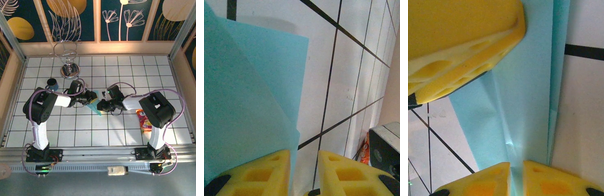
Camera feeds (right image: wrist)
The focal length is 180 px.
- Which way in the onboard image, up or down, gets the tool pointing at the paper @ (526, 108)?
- up
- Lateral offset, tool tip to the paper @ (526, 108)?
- right by 4mm
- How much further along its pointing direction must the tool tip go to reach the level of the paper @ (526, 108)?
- 7mm
